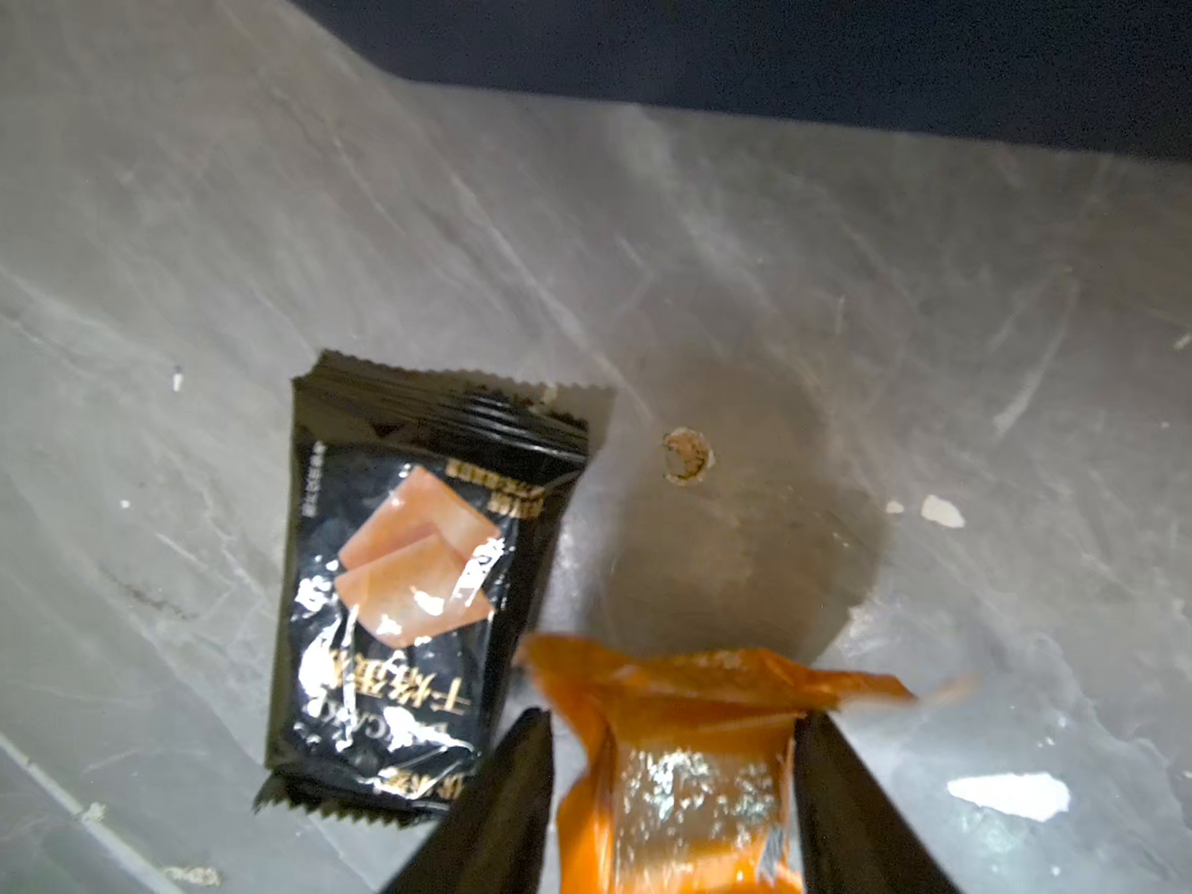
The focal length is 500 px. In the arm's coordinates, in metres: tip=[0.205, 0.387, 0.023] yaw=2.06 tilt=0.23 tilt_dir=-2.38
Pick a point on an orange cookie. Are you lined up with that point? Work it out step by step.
Orange cookie: at (677, 790)
Where the gripper would land: (667, 736)
Offset right in the image ≈ 0.003 m
Offset up in the image ≈ 0.001 m
Image right, in the arm's axes = (cos(yaw), sin(yaw)) = (cos(2.06), sin(2.06)) = (-0.470, 0.883)
Image up, in the arm's axes = (-sin(yaw), cos(yaw)) = (-0.883, -0.470)
Move = offset right × image right + offset up × image up = 0.003 × (-0.470, 0.883) + 0.001 × (-0.883, -0.470) = (-0.002, 0.002) m
New position = tip + move = (0.205, 0.387) + (-0.002, 0.002) = (0.203, 0.389) m
Length of the move = √((-0.002)² + 0.002²) = 0.003 m
Lined up (within 0.02 m)? 0.003 < 0.02, so yes
